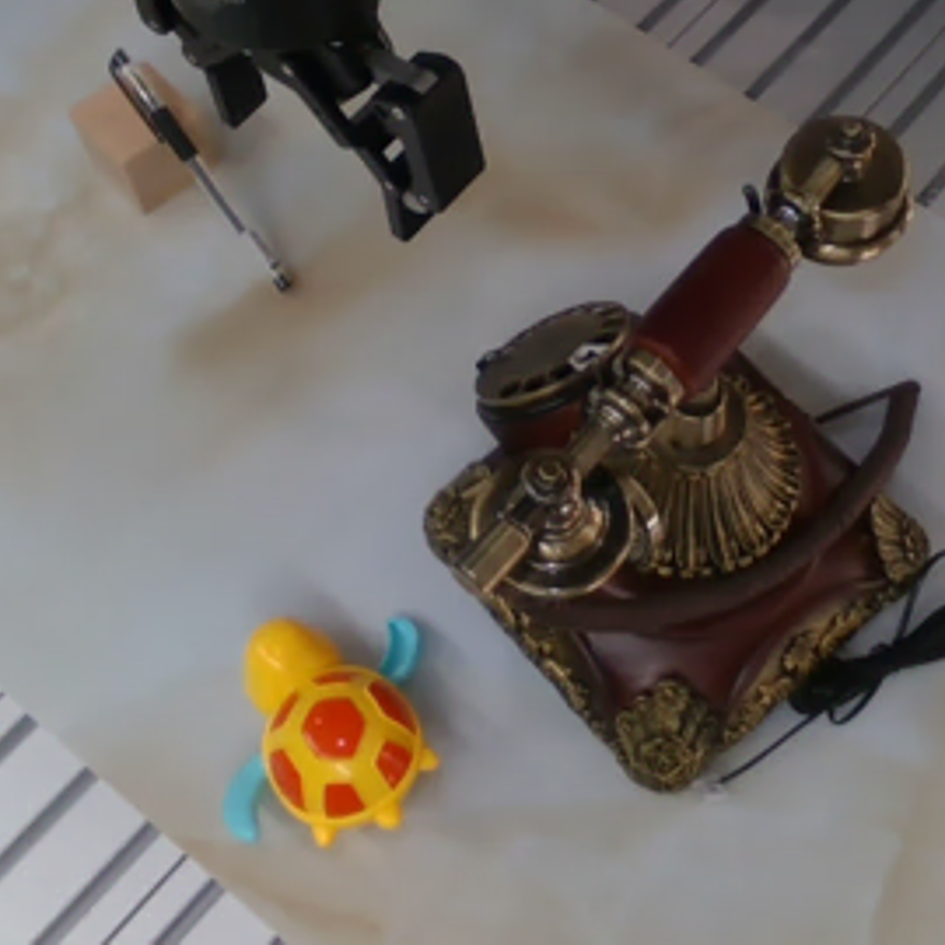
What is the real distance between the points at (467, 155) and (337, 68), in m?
0.057
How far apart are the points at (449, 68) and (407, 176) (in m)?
0.057
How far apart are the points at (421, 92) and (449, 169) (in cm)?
4.6
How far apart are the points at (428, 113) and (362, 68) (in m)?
0.028
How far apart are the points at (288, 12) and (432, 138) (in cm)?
6.6
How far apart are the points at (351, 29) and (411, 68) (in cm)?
2.3
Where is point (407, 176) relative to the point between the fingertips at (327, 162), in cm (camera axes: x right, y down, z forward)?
4.0, 1.1, -6.0
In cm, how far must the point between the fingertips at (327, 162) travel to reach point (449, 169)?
8.9
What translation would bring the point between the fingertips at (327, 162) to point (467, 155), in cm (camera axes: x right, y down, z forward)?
6.3, 0.4, -6.7
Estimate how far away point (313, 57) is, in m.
0.554
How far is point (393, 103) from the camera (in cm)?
53.6
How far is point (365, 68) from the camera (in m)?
0.550
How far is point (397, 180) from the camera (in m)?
0.582
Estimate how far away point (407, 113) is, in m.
0.536
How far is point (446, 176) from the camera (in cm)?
57.6
